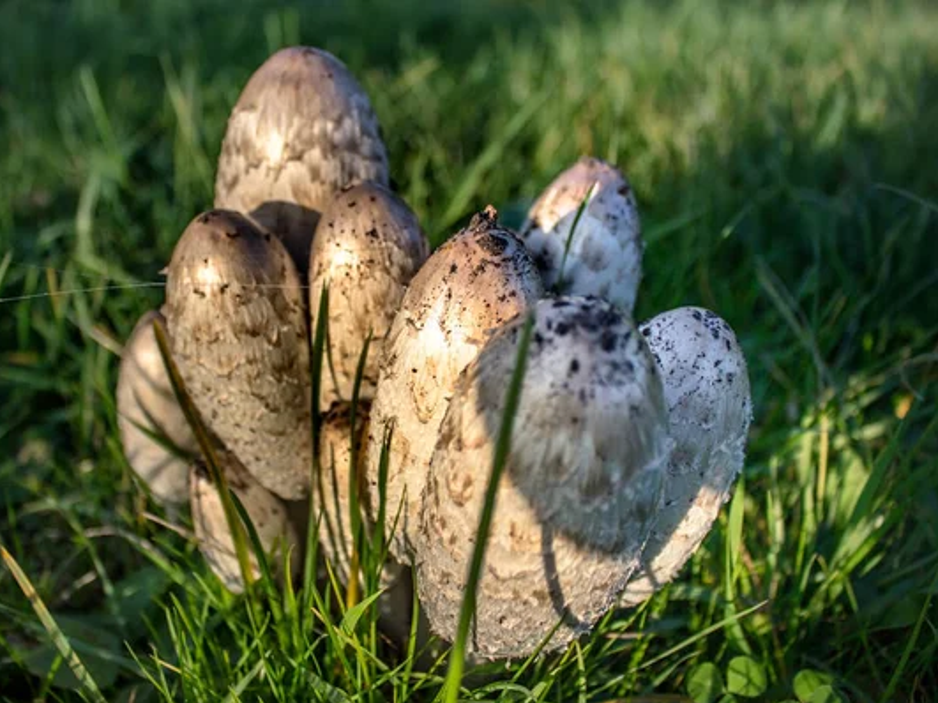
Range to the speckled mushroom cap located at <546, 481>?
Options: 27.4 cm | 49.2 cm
27.4 cm

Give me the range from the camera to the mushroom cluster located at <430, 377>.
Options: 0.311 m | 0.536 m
0.311 m

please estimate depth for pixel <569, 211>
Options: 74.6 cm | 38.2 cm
38.2 cm

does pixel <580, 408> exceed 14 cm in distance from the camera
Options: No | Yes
Yes

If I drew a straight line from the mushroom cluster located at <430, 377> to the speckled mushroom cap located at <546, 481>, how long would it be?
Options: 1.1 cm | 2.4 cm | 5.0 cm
5.0 cm

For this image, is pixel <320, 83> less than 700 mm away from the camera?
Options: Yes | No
Yes

